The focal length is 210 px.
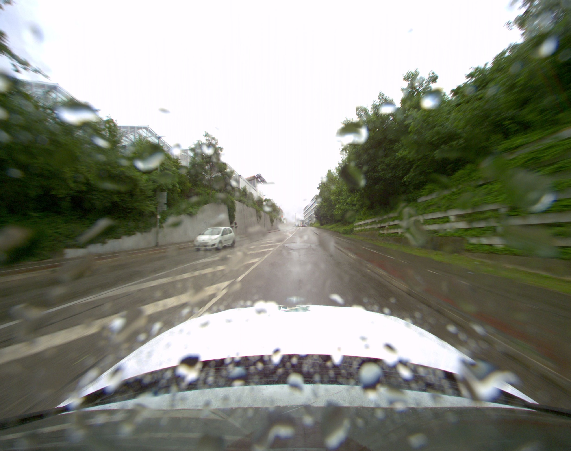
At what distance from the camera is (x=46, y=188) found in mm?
9930

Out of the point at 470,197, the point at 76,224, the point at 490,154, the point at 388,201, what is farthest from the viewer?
the point at 388,201

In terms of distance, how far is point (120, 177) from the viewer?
11.9 metres

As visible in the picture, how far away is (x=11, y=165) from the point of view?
8730 mm

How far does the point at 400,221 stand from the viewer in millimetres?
14061

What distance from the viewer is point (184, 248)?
1481cm

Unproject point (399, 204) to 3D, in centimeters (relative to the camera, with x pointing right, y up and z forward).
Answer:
(796, 140, 1539)

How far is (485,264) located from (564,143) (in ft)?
11.9

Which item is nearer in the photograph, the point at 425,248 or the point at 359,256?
the point at 359,256

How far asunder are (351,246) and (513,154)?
7.61 meters

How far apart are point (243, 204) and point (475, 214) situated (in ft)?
106

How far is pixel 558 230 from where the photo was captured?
5271 millimetres

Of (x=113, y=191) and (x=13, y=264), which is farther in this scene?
(x=113, y=191)

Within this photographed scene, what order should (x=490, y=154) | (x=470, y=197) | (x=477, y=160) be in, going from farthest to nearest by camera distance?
(x=477, y=160) > (x=470, y=197) > (x=490, y=154)

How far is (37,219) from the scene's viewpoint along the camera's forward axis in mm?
9906

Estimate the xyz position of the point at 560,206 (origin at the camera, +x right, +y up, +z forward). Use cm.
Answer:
(678, 45, 535)

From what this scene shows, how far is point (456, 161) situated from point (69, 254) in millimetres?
19258

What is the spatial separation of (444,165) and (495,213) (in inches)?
213

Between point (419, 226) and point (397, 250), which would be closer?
point (397, 250)

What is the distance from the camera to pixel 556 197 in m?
5.42

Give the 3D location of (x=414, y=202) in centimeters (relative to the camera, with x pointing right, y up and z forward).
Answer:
(777, 134, 1323)

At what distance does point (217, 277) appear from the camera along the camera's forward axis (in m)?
6.23

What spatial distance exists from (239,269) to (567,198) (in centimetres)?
899
